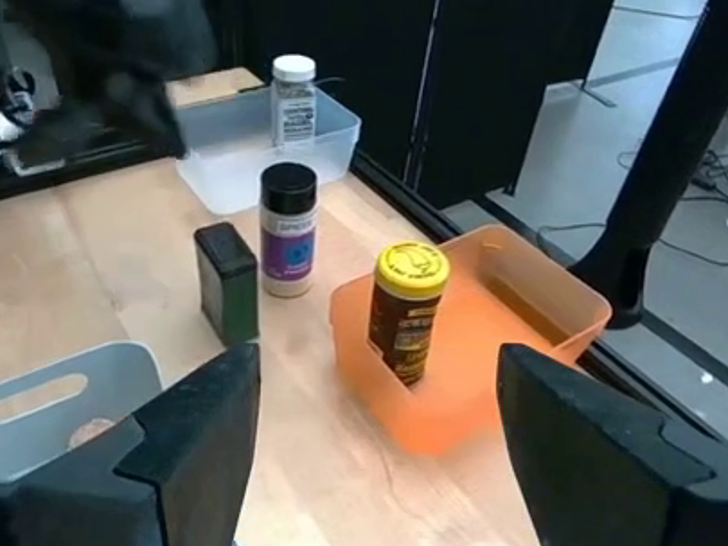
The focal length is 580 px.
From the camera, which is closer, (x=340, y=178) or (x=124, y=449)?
(x=124, y=449)

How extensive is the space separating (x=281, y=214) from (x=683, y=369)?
5.113ft

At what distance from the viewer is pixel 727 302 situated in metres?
1.89

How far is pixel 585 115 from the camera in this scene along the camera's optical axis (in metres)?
2.81

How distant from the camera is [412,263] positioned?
38.9 cm

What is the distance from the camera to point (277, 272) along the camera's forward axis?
488 millimetres

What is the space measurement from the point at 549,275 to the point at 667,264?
1.74 m

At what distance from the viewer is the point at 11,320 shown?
1.482 feet

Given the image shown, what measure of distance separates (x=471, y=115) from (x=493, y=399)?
1.59 m

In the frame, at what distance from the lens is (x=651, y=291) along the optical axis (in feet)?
6.18

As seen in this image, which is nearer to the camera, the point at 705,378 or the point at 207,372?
the point at 207,372

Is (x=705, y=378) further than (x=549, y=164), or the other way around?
(x=549, y=164)

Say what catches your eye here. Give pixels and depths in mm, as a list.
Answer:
- orange bin [536,304]: 497 mm
- gold-lidded jar [408,313]: 391 mm

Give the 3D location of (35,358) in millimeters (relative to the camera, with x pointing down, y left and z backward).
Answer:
(66, 253, -429)

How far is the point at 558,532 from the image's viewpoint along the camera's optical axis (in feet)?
0.28

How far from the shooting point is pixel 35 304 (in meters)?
0.47

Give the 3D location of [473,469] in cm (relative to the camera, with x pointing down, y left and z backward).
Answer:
(13.5, -7.4, -40.7)

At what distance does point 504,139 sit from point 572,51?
1.12m
